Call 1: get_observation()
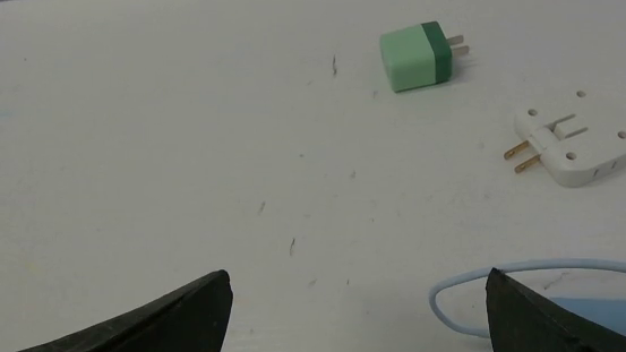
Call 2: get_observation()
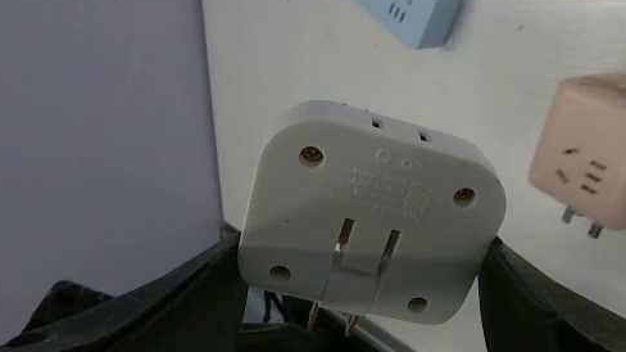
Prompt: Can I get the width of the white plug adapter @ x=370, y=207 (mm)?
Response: 63

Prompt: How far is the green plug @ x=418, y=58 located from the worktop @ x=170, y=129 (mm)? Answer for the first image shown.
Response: 190

